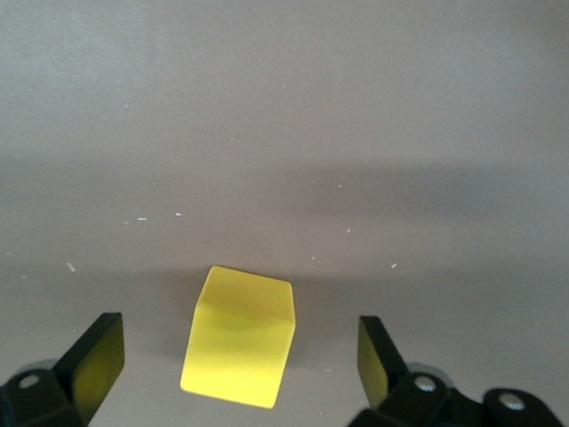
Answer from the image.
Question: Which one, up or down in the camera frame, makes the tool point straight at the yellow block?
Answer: down

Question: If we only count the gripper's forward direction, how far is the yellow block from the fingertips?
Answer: 0.029 meters

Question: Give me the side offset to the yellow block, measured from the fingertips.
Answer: 0.004 meters to the left

